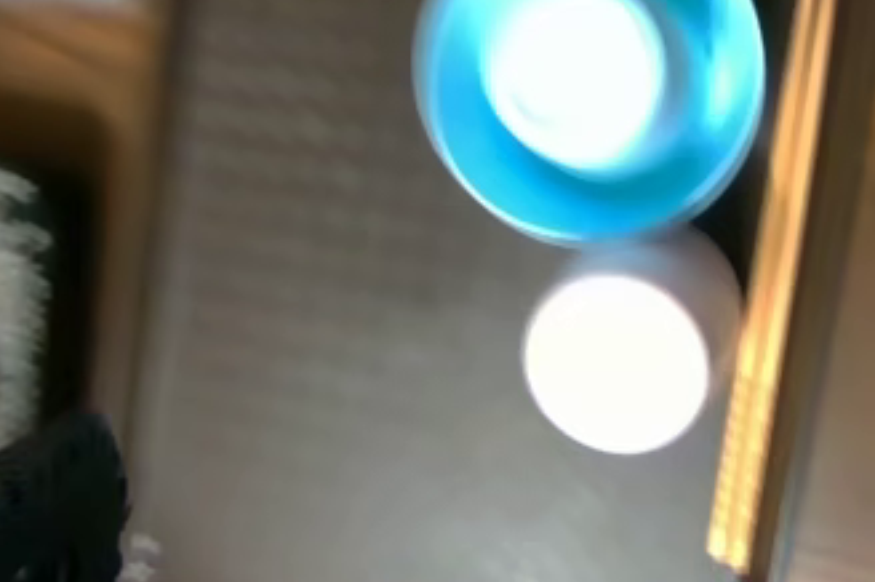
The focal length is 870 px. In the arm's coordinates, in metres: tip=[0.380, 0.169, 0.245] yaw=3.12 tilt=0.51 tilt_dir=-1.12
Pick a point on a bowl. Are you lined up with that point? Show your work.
Bowl: at (588, 38)
Going straight down, the gripper lands at: (673, 292)
Error right in the image ≈ -0.025 m
Error up in the image ≈ 0.074 m
Image right, in the arm's axes = (cos(yaw), sin(yaw)) = (cos(3.12), sin(3.12)) = (-1.000, 0.022)
Image up, in the arm's axes = (-sin(yaw), cos(yaw)) = (-0.022, -1.000)
Move = error right · image right + error up · image up = -0.025 · (-1.000, 0.022) + 0.074 · (-0.022, -1.000) = (0.023, -0.075) m
Target = tip + move = (0.380, 0.169) + (0.023, -0.075) = (0.403, 0.094) m
Distance to move = √(0.023² + (-0.075)²) = 0.078 m
Lined up (within 0.02 m)? 0.078 ≥ 0.02, so no
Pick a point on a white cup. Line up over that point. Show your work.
White cup: at (636, 316)
Going straight down, the gripper lands at: (673, 292)
Error right in the image ≈ -0.011 m
Error up in the image ≈ -0.007 m
Image right, in the arm's axes = (cos(yaw), sin(yaw)) = (cos(3.12), sin(3.12)) = (-1.000, 0.022)
Image up, in the arm's axes = (-sin(yaw), cos(yaw)) = (-0.022, -1.000)
Move = error right · image right + error up · image up = -0.011 · (-1.000, 0.022) + (-0.007) · (-0.022, -1.000) = (0.011, 0.007) m
Target = tip + move = (0.380, 0.169) + (0.011, 0.007) = (0.391, 0.176) m
Distance to move = √(0.011² + 0.007²) = 0.013 m
Already lined up (within 0.02 m)? 0.013 < 0.02, so yes
